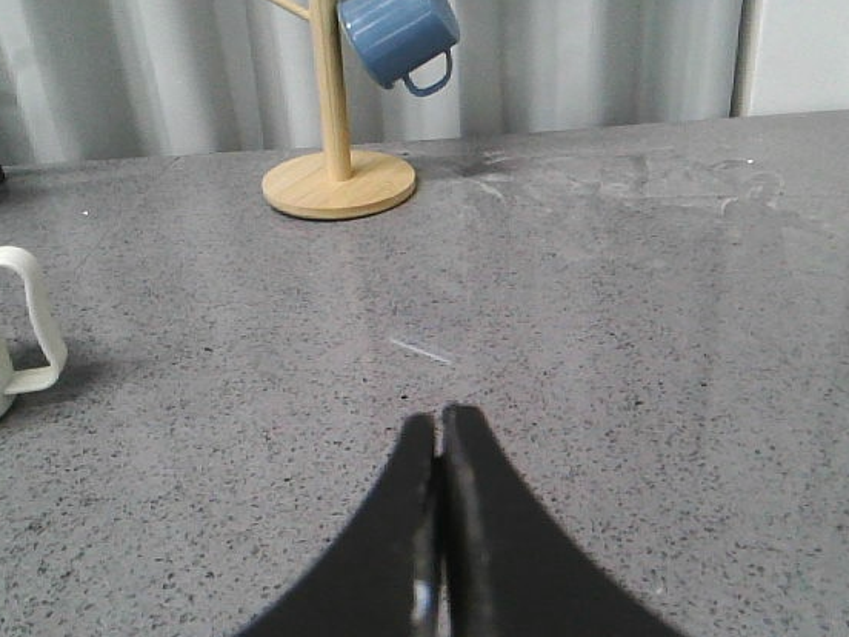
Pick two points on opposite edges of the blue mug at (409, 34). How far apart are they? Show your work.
Real span ≈ 7.9 cm
Edges: (362, 61), (452, 11)
Span in the image = sqrt((452 - 362)^2 + (61 - 11)^2) = 103 px
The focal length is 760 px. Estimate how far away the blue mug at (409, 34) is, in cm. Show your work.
Depth = focal length * real span / span in the image = 760 * 7.9 / 103 = 58.3 cm
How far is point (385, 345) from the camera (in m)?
0.423
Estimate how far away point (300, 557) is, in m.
0.294
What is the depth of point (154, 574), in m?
0.292
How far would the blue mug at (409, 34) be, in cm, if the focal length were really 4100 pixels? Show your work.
Depth = focal length * real span / span in the image = 4100 * 7.9 / 103 = 314.5 cm
